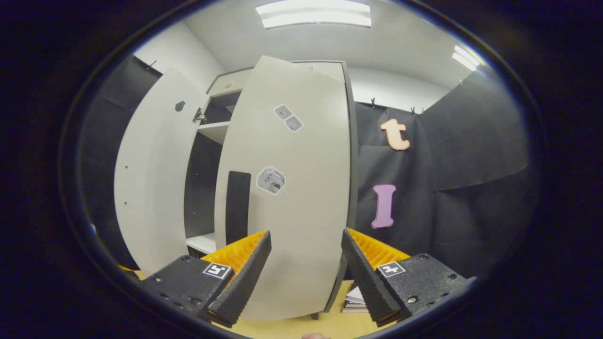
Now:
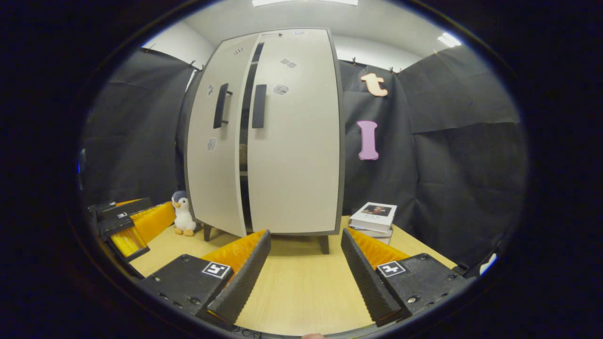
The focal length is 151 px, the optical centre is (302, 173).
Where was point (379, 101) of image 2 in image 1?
[400, 157]
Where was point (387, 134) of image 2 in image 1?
[406, 196]
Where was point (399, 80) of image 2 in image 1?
[422, 124]
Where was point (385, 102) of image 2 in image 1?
[406, 157]
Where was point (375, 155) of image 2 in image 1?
[389, 222]
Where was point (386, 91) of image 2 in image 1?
[408, 142]
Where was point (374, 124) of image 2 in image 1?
[392, 188]
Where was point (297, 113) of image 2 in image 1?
[285, 220]
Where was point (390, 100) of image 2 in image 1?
[411, 153]
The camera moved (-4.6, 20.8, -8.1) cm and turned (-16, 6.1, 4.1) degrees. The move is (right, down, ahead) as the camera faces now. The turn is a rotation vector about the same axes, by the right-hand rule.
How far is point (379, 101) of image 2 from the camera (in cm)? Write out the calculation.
Same point in image 1: (400, 157)
Lens distortion: too large to triangulate
Depth ≈ 88.9 cm
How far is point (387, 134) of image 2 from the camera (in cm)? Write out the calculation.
Same point in image 1: (406, 196)
Lens distortion: too large to triangulate
Depth ≈ 91.6 cm
